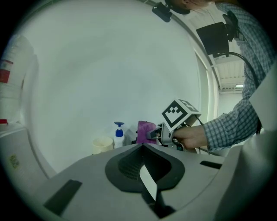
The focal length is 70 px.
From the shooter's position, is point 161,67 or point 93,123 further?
point 161,67

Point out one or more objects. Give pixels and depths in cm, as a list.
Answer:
- dispenser (118, 136): 23.9 cm

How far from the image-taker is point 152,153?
0.07 metres

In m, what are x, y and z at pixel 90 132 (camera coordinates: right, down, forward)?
(-0.218, 0.096, 0.242)

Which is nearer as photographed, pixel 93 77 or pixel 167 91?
pixel 93 77

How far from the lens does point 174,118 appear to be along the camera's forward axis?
0.467 feet

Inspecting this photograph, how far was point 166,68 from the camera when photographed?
0.39 metres

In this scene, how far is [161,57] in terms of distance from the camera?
370 mm

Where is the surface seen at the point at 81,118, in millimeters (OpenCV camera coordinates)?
(-246, 33, 224)

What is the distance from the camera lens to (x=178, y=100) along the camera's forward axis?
0.485 ft

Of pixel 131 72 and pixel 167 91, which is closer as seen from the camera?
pixel 131 72

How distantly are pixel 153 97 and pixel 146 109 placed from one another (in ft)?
0.27

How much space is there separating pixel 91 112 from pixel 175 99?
1.016 ft

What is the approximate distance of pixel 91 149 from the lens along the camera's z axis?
9.63 inches

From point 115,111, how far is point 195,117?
29.0 cm

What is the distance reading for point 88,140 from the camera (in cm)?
24.0

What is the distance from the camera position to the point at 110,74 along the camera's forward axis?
0.855 ft

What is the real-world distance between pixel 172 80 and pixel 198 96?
1.865 ft
